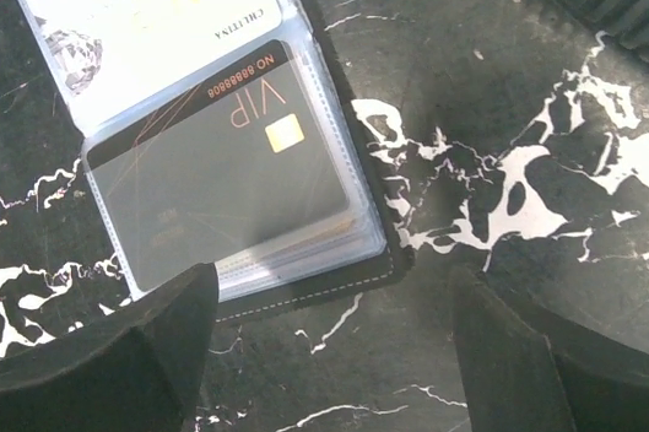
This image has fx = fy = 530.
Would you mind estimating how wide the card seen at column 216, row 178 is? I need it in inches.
Around 2.1 inches.
